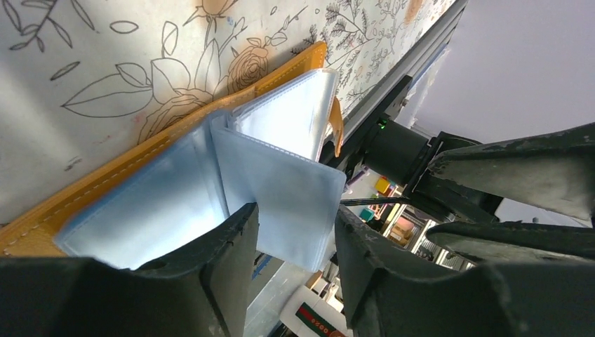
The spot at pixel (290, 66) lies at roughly 148 mm from the camera.
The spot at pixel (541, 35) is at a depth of 452 mm.
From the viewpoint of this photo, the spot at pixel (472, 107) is 595 mm away.
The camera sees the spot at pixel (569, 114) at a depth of 499 mm.
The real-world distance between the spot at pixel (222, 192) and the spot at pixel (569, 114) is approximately 610 mm.
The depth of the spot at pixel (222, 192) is 153 mm.
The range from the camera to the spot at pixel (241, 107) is 131 mm.
